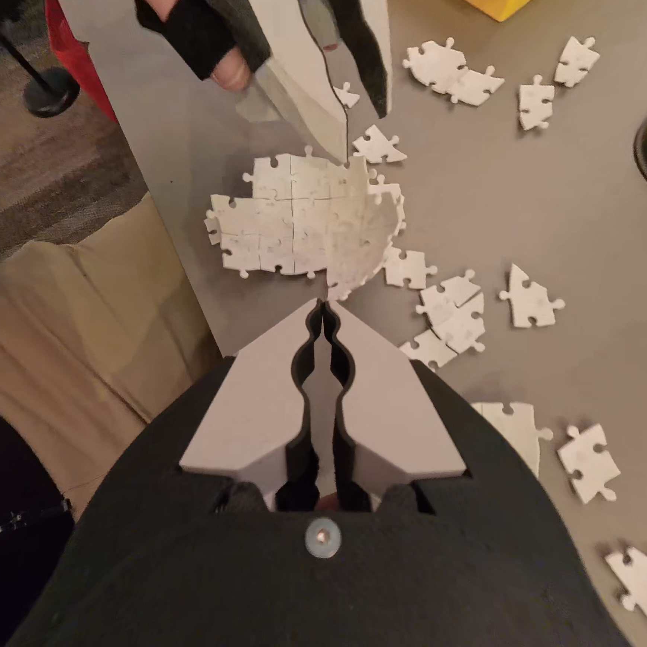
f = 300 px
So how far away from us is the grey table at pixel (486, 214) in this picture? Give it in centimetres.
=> about 21.2cm
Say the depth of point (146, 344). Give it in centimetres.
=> about 27.7cm
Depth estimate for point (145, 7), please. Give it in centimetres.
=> about 13.9cm
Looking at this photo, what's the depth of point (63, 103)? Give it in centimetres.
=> about 126.1cm
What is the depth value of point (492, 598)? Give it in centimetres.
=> about 4.2cm
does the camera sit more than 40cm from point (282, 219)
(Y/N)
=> N
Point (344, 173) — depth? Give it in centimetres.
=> about 19.8cm
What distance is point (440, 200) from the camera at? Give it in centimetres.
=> about 21.9cm
